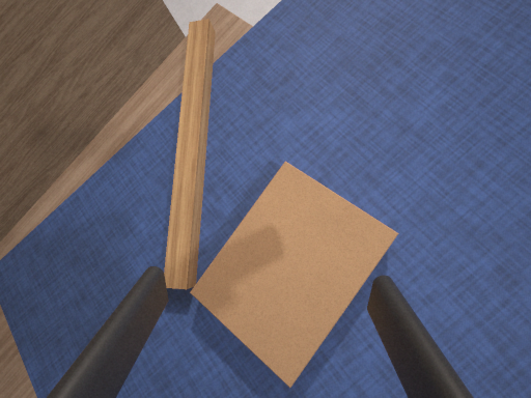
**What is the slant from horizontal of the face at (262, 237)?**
0°.

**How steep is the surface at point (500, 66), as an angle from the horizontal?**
0°.

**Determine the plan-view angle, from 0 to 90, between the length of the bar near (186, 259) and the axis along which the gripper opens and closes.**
90°.

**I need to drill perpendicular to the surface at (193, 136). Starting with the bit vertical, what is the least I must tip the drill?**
1°.

